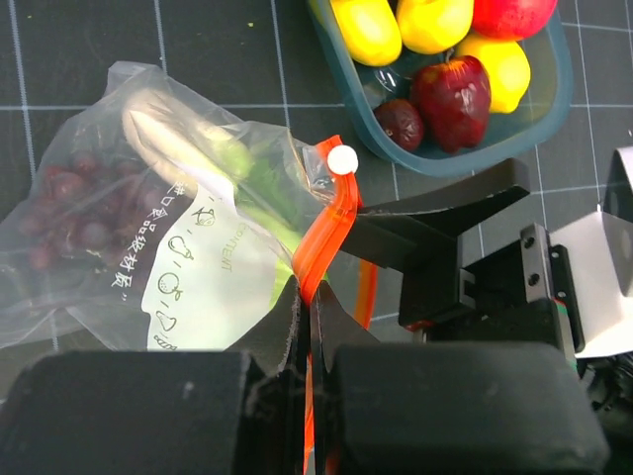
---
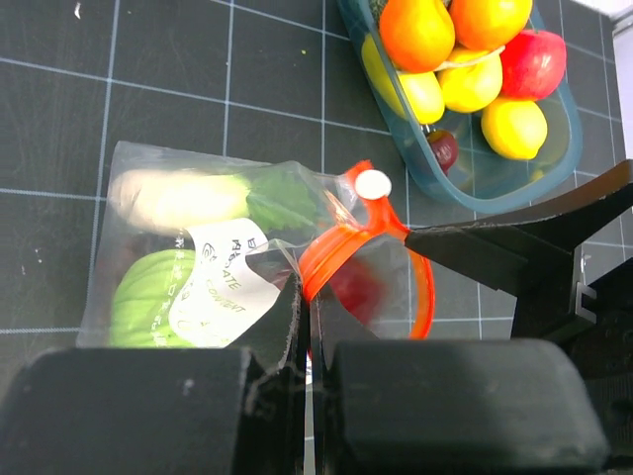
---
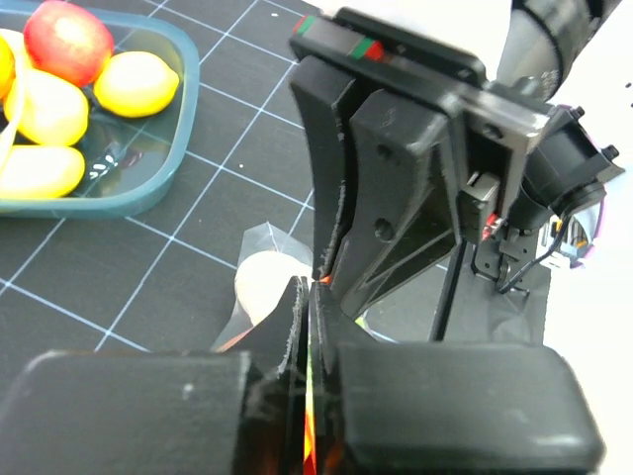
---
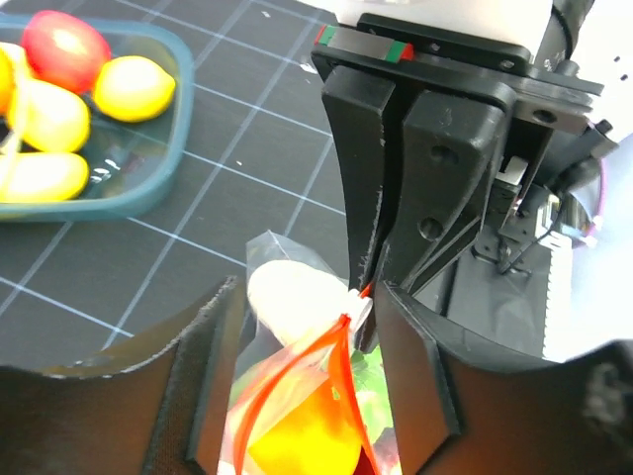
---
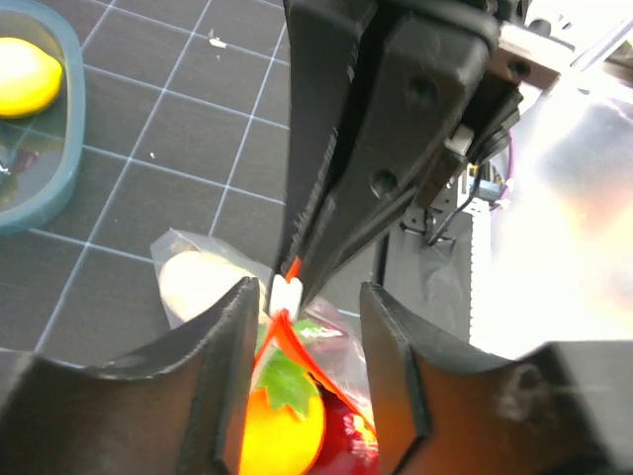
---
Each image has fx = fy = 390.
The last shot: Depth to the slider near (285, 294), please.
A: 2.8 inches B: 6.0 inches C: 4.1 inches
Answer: B: 6.0 inches
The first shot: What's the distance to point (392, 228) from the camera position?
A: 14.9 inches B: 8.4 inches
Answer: B: 8.4 inches
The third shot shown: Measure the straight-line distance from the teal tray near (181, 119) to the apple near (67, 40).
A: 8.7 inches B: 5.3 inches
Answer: B: 5.3 inches
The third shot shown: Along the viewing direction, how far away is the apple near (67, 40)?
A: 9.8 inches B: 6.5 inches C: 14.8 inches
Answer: C: 14.8 inches
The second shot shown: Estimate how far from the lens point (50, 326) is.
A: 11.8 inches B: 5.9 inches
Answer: A: 11.8 inches
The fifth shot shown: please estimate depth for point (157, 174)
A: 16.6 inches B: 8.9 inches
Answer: A: 16.6 inches
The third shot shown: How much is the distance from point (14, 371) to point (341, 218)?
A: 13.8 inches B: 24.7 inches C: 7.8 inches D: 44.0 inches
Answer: A: 13.8 inches
